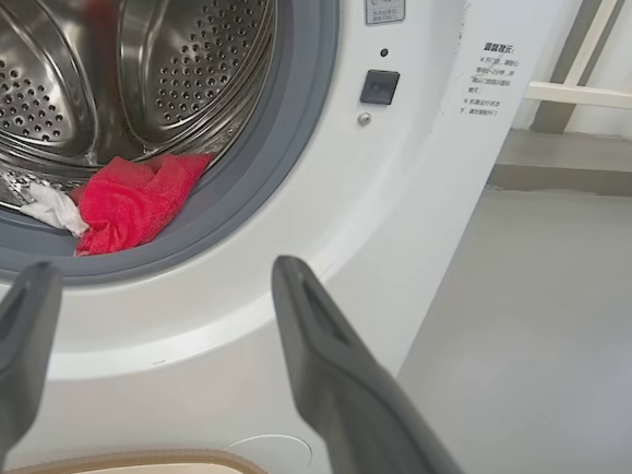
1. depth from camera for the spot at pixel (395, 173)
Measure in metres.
That's 0.404 m.
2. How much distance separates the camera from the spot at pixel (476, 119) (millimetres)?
About 389 mm from the camera.
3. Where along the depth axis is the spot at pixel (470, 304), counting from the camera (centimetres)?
About 108.2 cm.
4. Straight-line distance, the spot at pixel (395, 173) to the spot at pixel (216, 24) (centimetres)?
Roughly 38.2 cm in a straight line.
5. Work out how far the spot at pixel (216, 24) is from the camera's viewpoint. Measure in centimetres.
Close to 65.8 cm.
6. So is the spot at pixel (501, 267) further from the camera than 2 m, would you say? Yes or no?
No.
